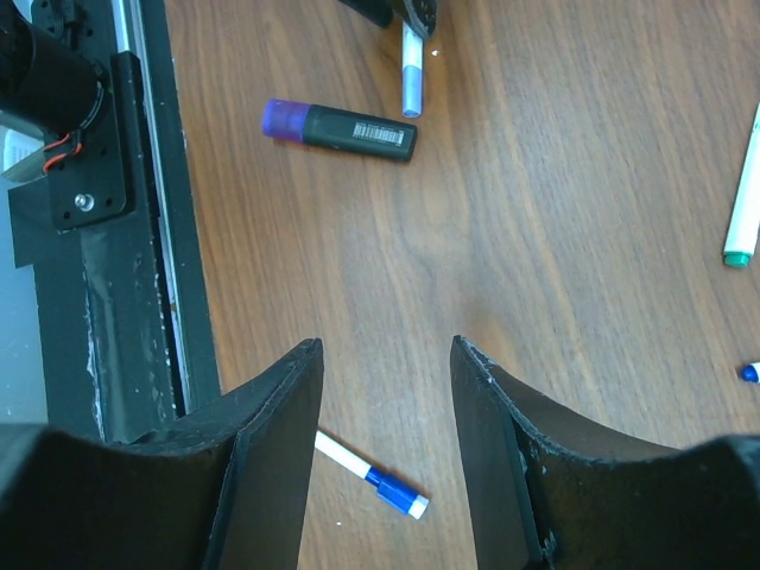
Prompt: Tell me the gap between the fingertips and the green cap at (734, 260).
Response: Measured from the fingertips, the green cap at (734, 260) is 21.3 cm away.

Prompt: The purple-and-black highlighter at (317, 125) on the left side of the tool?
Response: yes

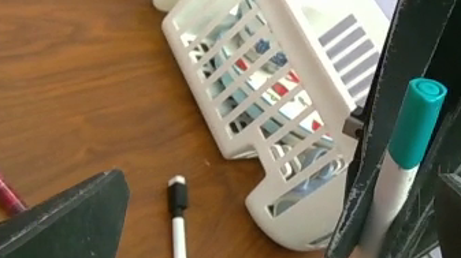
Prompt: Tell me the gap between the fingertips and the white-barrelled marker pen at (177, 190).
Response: Measured from the fingertips, the white-barrelled marker pen at (177, 190) is 31.9 cm away.

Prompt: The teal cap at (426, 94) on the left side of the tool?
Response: no

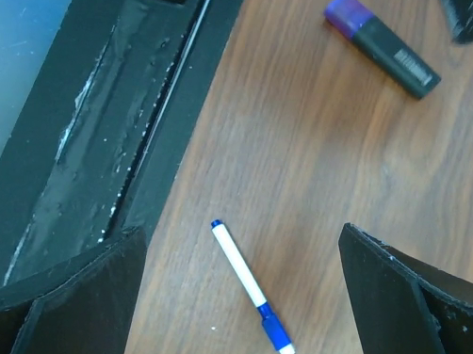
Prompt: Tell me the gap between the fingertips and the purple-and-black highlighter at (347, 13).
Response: Measured from the fingertips, the purple-and-black highlighter at (347, 13) is 22.5 cm away.

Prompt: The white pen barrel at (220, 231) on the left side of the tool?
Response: yes

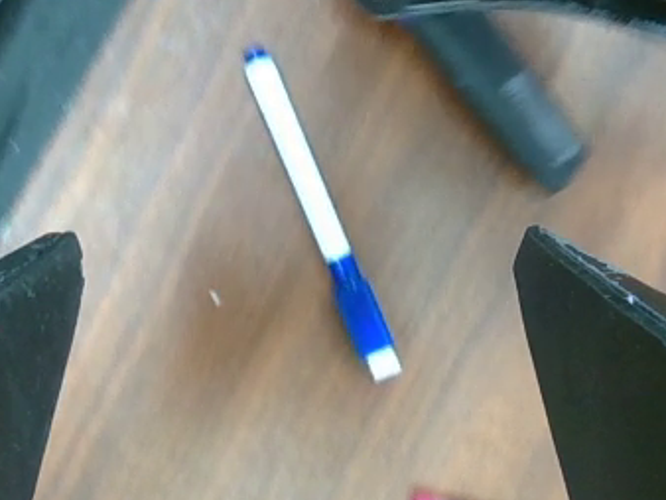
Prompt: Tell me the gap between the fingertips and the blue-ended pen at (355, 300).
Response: Measured from the fingertips, the blue-ended pen at (355, 300) is 10.0 cm away.

